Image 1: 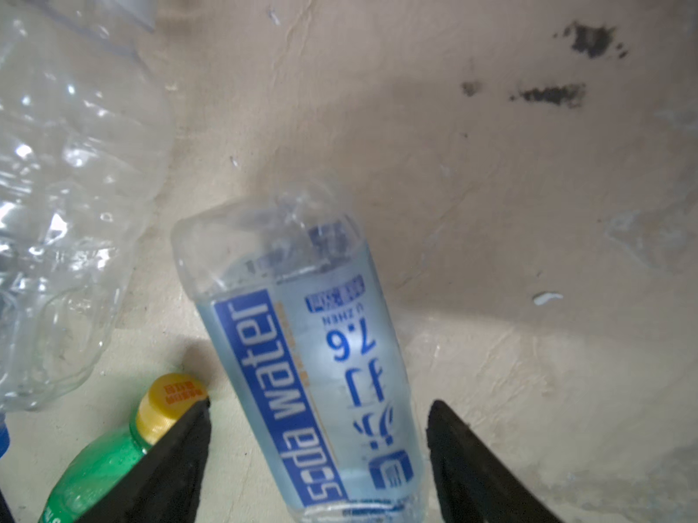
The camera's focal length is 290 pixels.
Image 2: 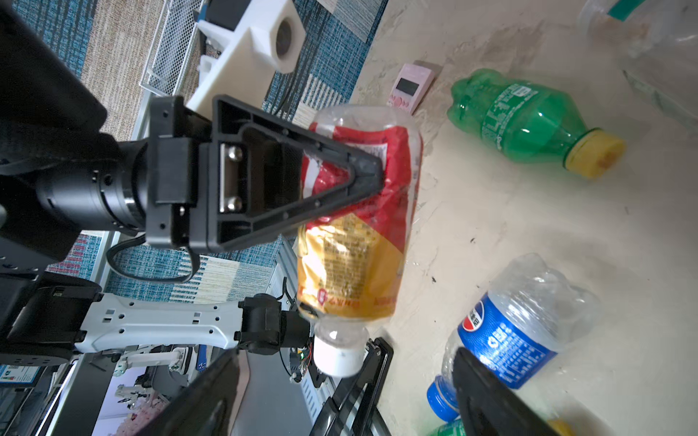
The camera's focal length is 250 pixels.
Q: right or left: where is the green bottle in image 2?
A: right
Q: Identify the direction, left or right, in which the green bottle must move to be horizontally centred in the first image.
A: right
